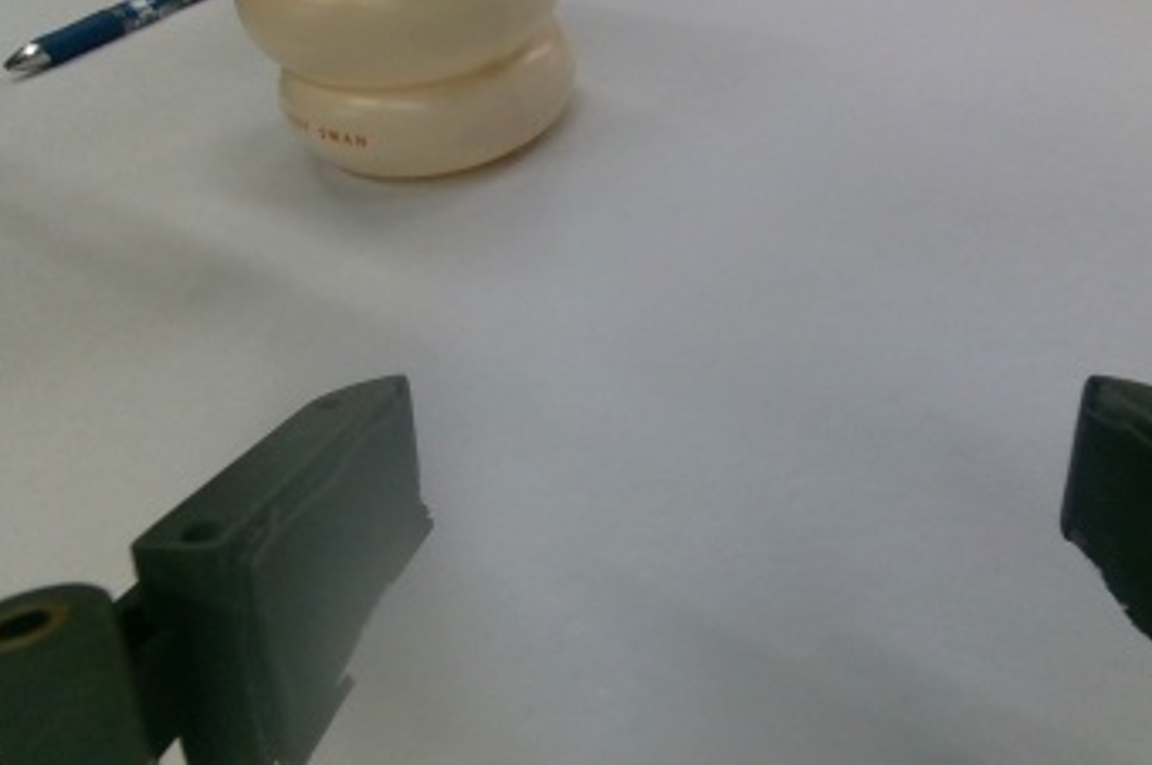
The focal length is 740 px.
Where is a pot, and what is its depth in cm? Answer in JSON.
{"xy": [408, 55], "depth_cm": 21.2}
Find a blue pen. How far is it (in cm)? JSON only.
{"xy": [116, 15], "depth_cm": 35.2}
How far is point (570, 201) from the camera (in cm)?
23.4
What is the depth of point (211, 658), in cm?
6.0
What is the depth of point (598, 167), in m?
0.25
